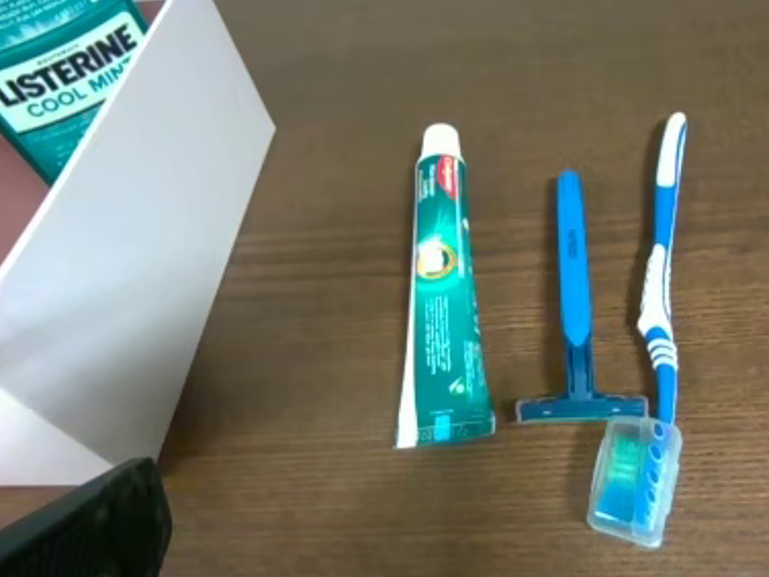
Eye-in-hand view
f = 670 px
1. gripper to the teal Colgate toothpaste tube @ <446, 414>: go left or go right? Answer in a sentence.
From the hand's current position, the teal Colgate toothpaste tube @ <446, 414> is to the left.
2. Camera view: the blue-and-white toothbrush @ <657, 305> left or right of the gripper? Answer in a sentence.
Horizontally, the blue-and-white toothbrush @ <657, 305> is offset from the gripper to the right.
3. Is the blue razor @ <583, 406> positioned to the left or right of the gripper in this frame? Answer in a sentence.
Horizontally, the blue razor @ <583, 406> is offset from the gripper to the right.
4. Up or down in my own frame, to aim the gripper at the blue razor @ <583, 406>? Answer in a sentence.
To aim directly at the blue razor @ <583, 406>, the end effector must shift, in its own frame, down.
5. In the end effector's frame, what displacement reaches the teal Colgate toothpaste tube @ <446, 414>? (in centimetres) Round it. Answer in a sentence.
Using the gripper's own axes, the move from the fingertips to the teal Colgate toothpaste tube @ <446, 414> is 1 centimeter left, 7 centimeters down and 11 centimeters forward.
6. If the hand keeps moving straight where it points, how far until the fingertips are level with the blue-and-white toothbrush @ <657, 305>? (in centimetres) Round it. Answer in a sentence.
Depth-wise, along the approach, the blue-and-white toothbrush @ <657, 305> lies in front of the fingers by 14 centimeters.
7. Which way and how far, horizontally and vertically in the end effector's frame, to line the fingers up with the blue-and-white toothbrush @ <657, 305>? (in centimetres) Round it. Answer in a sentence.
The in-plane displacement from the gripper axis to the blue-and-white toothbrush @ <657, 305> amounts to 6 centimeters right and 5 centimeters down.
